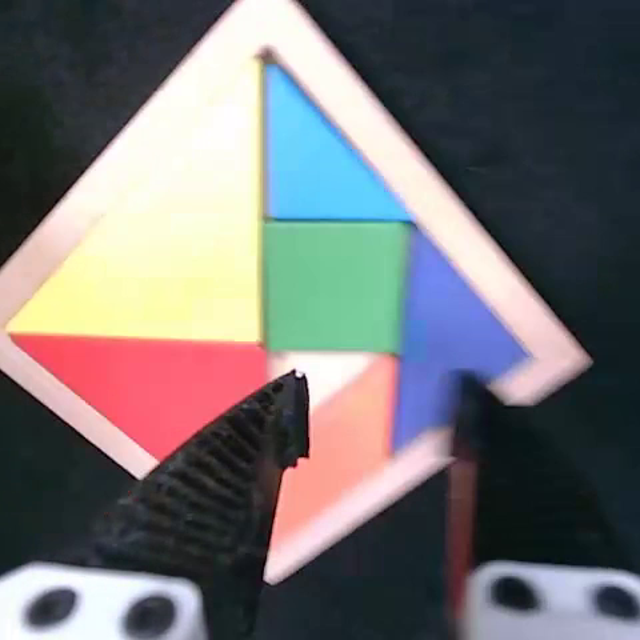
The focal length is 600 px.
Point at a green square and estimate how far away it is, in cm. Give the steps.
Pixel: (332, 288)
Endpoints: (266, 285), (403, 288)
Size in the image = sqrt((403 - 266)^2 + (288 - 285)^2) = 137 px
True size ≈ 3.5 cm
Depth = focal length * true size / size in the image = 600 * 3.5 / 137 = 15.3 cm
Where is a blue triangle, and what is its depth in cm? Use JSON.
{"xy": [315, 166], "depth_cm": 14.5}
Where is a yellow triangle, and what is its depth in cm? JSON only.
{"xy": [162, 266], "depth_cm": 15.5}
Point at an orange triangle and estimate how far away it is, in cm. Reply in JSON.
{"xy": [350, 447], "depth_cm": 17.2}
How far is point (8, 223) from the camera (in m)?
0.15
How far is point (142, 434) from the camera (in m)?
0.17
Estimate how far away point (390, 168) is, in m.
0.14
